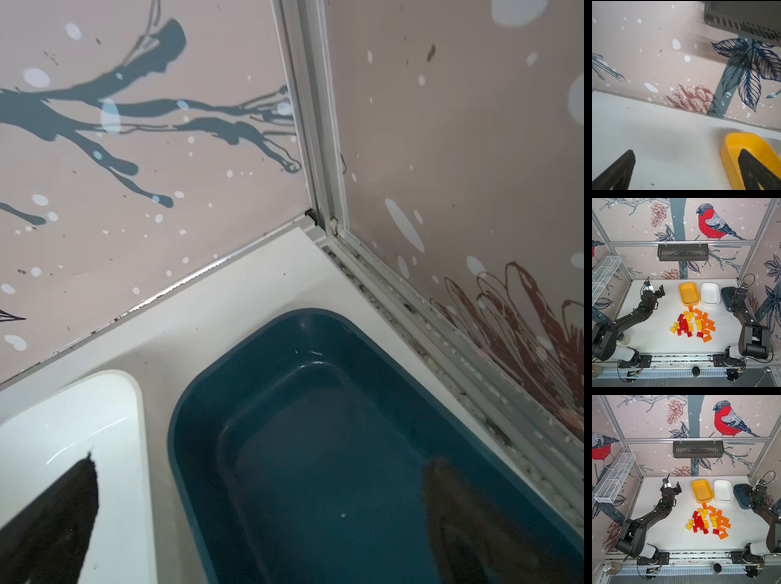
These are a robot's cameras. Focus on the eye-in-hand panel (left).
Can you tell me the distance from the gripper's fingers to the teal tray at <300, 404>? From the end effector fingertips to the teal tray at <300, 404> it is 8.3 inches.
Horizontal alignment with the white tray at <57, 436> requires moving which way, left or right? To center on the white tray at <57, 436>, the arm must translate left.
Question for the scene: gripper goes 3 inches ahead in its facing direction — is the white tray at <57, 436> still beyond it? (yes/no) Yes.
